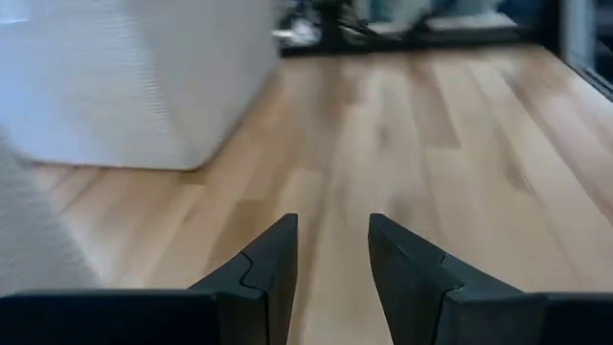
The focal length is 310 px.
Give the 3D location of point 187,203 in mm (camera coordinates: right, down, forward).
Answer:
(-119, 28, 304)

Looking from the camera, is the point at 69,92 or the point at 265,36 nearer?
the point at 69,92

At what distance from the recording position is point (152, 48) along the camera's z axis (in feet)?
0.825

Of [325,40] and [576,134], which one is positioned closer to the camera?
[576,134]

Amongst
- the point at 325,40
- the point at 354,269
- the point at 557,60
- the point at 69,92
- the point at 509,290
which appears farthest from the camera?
the point at 325,40

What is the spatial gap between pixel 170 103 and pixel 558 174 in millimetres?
362

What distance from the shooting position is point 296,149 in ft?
1.171

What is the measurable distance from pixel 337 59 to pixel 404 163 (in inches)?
12.75

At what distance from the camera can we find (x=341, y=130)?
379 mm

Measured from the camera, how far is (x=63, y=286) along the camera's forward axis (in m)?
0.187

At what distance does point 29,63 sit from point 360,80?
397 millimetres

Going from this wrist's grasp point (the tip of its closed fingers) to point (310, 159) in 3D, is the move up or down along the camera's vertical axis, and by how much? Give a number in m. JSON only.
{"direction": "up", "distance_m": 0.036}

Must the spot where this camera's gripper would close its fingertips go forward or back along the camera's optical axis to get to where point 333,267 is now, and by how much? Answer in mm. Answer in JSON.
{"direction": "forward", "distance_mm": 121}

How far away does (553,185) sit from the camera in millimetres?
271

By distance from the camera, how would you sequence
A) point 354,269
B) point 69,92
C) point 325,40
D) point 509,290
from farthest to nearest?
point 325,40 → point 69,92 → point 354,269 → point 509,290

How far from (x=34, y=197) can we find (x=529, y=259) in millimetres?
312

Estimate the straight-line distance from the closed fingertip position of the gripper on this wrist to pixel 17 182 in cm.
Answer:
16.5

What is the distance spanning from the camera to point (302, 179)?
1.034 ft

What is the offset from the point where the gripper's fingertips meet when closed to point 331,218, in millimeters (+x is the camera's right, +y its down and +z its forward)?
(10, 19, 159)

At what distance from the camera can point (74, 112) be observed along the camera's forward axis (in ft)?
1.020

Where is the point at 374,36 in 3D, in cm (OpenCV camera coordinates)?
(12.3, -25.6, 57.2)

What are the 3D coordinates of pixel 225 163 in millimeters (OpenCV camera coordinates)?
(-94, -13, 351)

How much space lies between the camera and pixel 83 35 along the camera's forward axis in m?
0.247

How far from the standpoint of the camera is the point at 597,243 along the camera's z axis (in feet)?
0.729

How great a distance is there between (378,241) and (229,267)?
45 mm

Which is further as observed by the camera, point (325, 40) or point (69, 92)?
point (325, 40)

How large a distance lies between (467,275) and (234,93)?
0.378 m
